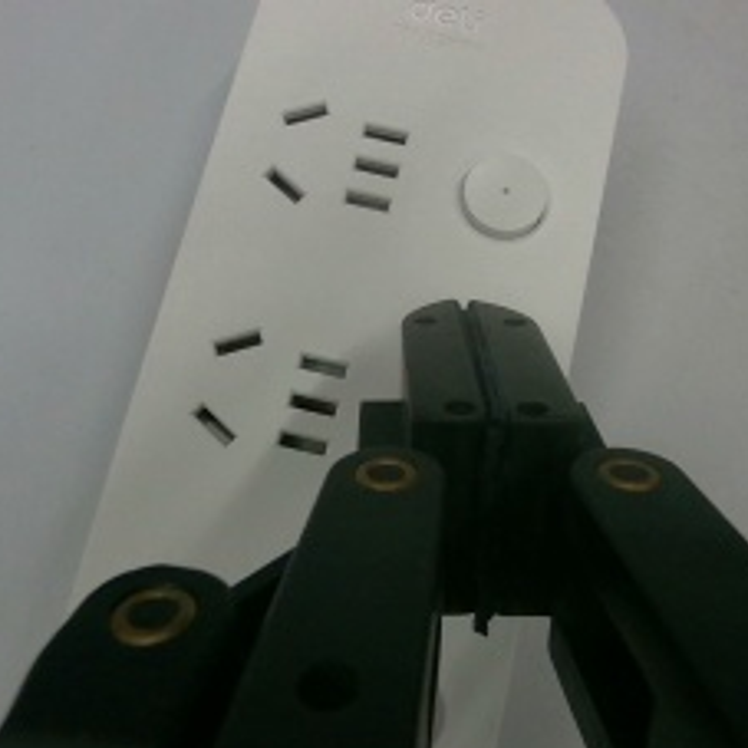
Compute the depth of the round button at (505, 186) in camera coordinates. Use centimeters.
12.2 centimeters
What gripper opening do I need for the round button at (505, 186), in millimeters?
15 millimeters
